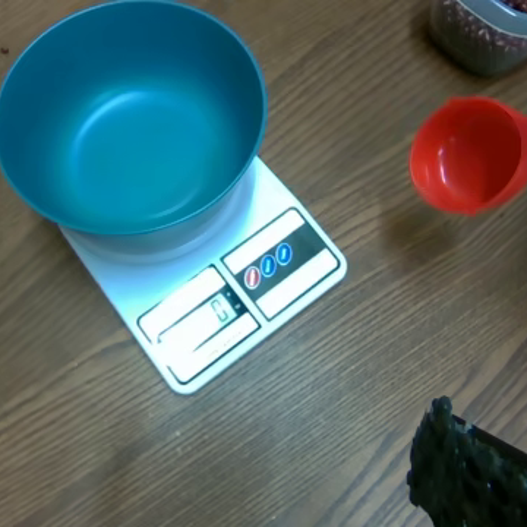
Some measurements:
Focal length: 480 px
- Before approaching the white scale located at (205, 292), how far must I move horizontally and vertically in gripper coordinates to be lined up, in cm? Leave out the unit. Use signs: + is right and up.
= (0.7, -9.1)
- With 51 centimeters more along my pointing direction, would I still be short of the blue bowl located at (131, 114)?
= No.
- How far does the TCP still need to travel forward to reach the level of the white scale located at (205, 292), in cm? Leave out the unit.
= 21.8
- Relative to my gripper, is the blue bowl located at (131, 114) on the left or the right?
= left
